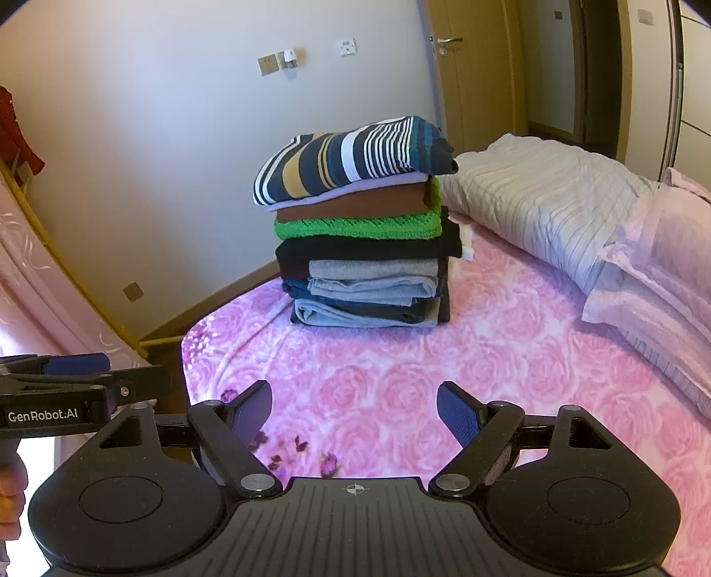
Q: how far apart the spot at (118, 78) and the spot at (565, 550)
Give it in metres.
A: My estimate is 1.587 m.
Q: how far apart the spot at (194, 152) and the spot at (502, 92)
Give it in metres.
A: My estimate is 1.985 m.
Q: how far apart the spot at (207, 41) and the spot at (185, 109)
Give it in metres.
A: My estimate is 0.325 m.
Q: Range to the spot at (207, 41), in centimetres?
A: It's 94.6 cm away.
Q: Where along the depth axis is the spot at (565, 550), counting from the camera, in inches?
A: The camera is 1.3 in from the spot at (565, 550).
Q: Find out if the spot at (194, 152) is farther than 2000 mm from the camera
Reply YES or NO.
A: NO
